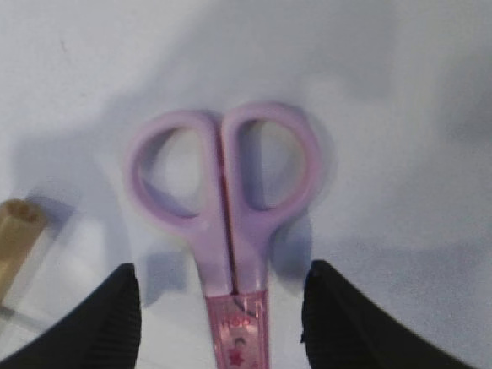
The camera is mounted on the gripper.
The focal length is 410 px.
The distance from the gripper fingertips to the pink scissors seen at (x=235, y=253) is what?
0.8 centimeters
